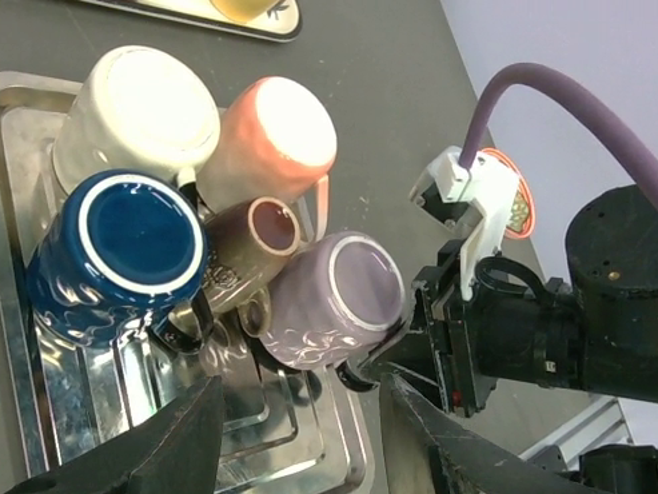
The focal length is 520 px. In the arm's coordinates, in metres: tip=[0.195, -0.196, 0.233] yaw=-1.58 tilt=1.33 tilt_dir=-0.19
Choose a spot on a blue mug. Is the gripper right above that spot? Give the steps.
Blue mug: pixel (119, 259)
Where the gripper would land: (86, 466)
Offset right in the picture ~ -0.022 m, after correcting for the viewing angle (in raw pixels, the point is right of the landing spot)
Offset up in the picture ~ 0.094 m
Picture right, in the arm's axes = (cos(yaw), sin(yaw)) = (cos(-1.58), sin(-1.58)) = (-0.009, -1.000)
Picture up, in the arm's axes = (-sin(yaw), cos(yaw)) = (1.000, -0.009)
Move = offset right * picture right + offset up * picture up = -0.022 * (-0.009, -1.000) + 0.094 * (1.000, -0.009) = (0.094, 0.021) m
New position = tip + move = (0.195, -0.196) + (0.094, 0.021) = (0.289, -0.175) m
Distance to move = sqrt(0.094**2 + 0.021**2) = 0.096 m
Lined up (within 0.02 m)? 0.096 >= 0.02, so no
